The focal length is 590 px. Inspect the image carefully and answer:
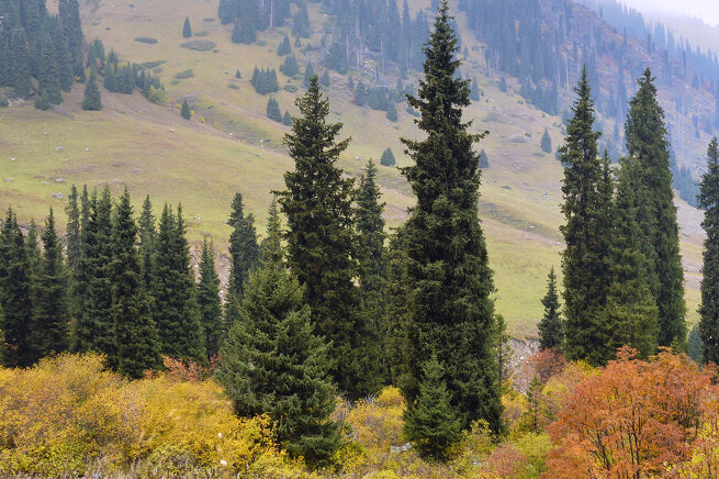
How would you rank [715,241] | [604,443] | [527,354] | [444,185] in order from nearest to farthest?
[604,443]
[444,185]
[715,241]
[527,354]

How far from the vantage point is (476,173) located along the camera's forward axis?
24887 millimetres

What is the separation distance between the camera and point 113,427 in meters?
16.8

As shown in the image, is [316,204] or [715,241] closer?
[316,204]

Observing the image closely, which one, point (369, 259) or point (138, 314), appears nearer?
point (369, 259)

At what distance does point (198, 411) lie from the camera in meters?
19.7

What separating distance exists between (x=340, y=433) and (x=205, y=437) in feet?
17.0

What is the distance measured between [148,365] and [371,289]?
16709mm

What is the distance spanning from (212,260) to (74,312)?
586 inches

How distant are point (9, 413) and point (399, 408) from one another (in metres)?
18.1

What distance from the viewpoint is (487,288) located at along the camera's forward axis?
79.0 feet

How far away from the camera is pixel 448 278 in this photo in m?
23.5

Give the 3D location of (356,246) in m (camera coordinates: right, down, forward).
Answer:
(-0.10, 0.28, 29.31)

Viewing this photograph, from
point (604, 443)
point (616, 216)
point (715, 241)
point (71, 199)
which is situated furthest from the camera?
point (71, 199)

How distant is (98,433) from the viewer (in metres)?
16.7

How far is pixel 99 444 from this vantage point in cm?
1649

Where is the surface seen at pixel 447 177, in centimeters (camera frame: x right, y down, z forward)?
(362, -256, 2384)

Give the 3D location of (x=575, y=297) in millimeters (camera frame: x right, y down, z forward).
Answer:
(13103, 3419, 35405)

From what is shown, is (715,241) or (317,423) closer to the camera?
(317,423)

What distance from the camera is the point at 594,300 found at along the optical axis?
34.9 meters

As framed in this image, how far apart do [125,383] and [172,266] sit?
24.3 m

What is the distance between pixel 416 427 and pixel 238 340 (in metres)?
7.15

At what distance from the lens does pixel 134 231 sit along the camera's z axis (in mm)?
43838
